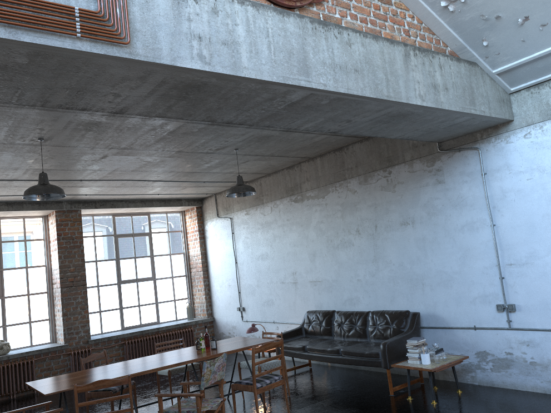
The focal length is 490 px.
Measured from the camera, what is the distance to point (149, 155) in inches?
306

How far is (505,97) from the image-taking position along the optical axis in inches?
247

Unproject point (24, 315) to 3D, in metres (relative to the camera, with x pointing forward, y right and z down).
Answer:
(10.74, -5.49, 2.38)

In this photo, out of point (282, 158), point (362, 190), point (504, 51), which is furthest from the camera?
point (282, 158)

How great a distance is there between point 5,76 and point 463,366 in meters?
6.57

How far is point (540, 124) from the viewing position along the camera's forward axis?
6.07 metres

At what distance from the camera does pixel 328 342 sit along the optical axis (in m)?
8.10

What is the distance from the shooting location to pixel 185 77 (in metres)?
3.68

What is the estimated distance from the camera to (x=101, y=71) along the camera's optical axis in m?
3.40

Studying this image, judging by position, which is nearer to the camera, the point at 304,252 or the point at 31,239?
the point at 304,252

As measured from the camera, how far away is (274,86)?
409 cm

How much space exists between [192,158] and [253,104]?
13.2ft

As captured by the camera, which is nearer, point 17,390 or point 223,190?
point 17,390

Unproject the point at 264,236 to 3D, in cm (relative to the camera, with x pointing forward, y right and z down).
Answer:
(1070, -24, 65)

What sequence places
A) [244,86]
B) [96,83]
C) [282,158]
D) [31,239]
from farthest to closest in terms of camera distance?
1. [31,239]
2. [282,158]
3. [244,86]
4. [96,83]

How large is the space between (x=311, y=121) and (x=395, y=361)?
12.1ft

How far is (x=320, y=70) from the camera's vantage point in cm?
433

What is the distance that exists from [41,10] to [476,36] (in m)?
4.64

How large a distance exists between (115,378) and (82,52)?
3979 millimetres

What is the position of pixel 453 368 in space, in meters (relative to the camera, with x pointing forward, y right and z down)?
(6.57, 2.37, 2.16)

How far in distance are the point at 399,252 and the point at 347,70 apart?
4.04m

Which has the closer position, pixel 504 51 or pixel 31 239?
pixel 504 51

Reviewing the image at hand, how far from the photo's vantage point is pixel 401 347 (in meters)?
6.97
